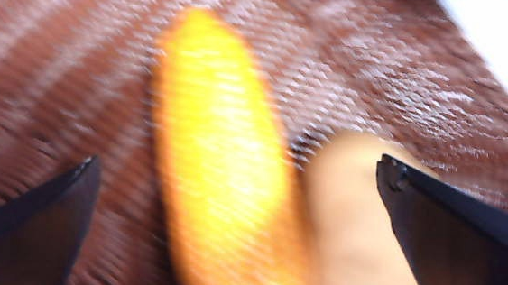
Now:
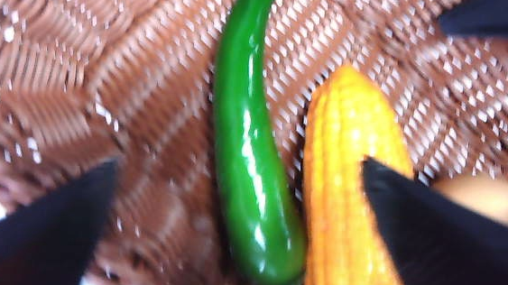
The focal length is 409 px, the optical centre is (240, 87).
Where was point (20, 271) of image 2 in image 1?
on the gripper
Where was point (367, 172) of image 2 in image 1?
on the gripper
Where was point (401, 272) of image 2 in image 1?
on the gripper
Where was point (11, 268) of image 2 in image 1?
on the gripper
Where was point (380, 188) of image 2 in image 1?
on the gripper
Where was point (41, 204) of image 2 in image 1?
on the gripper
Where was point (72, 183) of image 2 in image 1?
on the gripper
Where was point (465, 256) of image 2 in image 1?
on the gripper
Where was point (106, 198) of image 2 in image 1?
on the gripper
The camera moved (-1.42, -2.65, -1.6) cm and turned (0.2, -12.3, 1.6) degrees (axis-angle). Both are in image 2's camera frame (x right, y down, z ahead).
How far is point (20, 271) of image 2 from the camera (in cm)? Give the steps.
In image 1: it moves with the camera, so can't triangulate
Depth ≈ 6.4 cm
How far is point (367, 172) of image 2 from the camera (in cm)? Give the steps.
In image 1: it moves with the camera, so can't triangulate
Depth ≈ 10.5 cm
